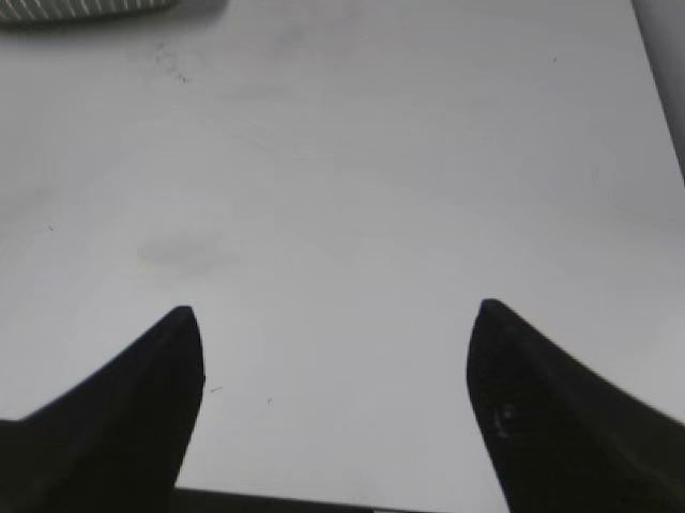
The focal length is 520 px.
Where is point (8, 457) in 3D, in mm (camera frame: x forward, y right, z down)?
(66, -42, 28)

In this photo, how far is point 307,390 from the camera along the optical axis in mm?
308

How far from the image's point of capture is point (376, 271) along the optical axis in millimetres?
352

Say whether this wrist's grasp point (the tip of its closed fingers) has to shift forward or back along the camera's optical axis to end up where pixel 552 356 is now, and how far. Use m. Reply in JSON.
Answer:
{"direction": "back", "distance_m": 0.028}

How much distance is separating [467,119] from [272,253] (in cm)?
19.9

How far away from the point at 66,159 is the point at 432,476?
0.318 metres

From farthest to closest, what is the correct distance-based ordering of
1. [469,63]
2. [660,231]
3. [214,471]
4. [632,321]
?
1. [469,63]
2. [660,231]
3. [632,321]
4. [214,471]

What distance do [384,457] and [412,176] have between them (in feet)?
0.652

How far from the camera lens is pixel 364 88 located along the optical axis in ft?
1.432

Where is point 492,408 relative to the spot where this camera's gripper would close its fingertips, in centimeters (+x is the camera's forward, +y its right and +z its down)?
(-1.4, 3.1, 1.0)

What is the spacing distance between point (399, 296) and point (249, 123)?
179 millimetres

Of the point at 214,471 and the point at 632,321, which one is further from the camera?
the point at 632,321

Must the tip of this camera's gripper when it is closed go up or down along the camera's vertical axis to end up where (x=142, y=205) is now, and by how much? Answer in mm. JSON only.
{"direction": "up", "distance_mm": 47}

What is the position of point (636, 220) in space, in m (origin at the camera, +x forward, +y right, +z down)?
(0.394, 0.217, -0.012)

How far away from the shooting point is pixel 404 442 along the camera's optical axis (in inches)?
11.75

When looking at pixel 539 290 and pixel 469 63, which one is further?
pixel 469 63

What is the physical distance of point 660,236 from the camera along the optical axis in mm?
389

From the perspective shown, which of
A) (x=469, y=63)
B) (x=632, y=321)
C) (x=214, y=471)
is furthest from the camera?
(x=469, y=63)

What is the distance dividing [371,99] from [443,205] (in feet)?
0.370

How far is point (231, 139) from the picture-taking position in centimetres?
39.7

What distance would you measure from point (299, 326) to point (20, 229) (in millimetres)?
192

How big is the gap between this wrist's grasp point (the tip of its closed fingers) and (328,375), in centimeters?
20.2

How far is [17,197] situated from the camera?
1.166 feet

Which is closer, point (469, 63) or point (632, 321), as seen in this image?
point (632, 321)

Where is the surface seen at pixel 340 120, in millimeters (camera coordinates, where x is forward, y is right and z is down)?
(417, -3, -93)

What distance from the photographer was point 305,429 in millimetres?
297

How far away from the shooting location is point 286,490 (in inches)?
11.06
